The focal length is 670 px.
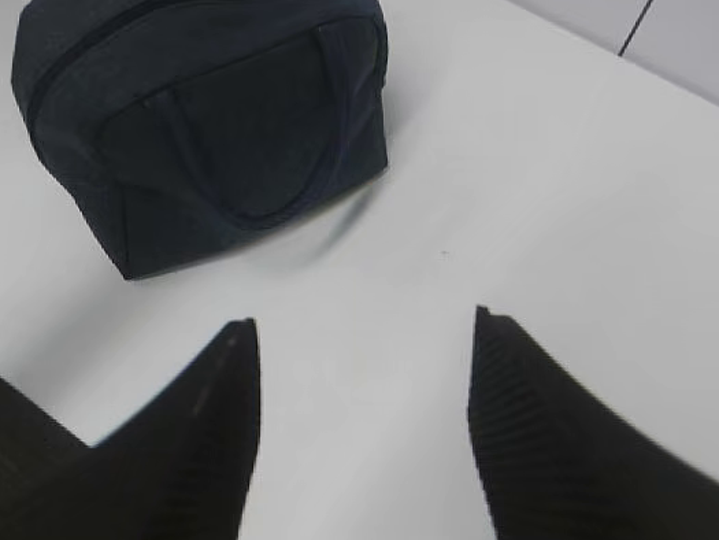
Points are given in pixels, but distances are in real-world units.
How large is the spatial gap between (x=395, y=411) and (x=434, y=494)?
60mm

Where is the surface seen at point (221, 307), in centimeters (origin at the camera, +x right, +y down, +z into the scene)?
(-10.4, 2.8, 51.1)

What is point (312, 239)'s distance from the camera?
54.7 cm

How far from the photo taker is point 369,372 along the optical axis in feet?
1.623

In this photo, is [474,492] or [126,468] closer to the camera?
[126,468]

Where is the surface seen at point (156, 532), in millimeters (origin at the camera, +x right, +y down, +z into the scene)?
(-19, 24, 66)

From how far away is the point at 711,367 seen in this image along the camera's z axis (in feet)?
1.692

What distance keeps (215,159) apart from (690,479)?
0.368m

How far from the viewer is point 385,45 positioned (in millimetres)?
467

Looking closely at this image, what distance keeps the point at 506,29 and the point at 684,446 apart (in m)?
0.434

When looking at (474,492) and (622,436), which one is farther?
(474,492)

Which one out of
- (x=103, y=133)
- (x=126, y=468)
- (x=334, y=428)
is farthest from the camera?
(x=334, y=428)

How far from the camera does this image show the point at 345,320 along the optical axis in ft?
1.686

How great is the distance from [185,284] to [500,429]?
44.2 centimetres

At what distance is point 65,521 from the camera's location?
0.217 feet

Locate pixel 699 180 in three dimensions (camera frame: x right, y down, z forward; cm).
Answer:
(31.0, -8.2, 60.5)

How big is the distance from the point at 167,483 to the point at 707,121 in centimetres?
69.3

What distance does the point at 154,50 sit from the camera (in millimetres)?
373

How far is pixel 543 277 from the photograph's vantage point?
0.545m

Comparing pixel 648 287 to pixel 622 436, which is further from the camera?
pixel 648 287

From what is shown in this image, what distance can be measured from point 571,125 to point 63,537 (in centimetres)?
62.9

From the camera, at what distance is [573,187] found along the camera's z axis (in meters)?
0.592

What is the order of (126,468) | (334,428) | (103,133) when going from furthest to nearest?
(334,428) > (103,133) > (126,468)
